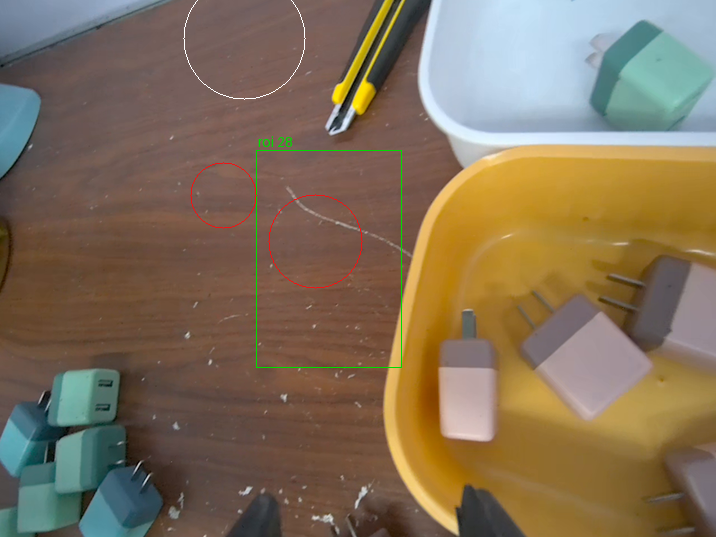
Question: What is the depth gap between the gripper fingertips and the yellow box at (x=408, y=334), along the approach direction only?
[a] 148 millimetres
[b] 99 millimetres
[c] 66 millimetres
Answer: [b] 99 millimetres

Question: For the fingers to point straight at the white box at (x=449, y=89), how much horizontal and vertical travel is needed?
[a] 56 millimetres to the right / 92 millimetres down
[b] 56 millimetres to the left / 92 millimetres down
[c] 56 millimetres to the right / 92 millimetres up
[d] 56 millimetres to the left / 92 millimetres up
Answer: [c] 56 millimetres to the right / 92 millimetres up

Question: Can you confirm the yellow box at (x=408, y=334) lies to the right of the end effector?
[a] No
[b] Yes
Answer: [b] Yes

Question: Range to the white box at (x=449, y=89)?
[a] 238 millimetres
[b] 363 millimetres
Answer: [a] 238 millimetres

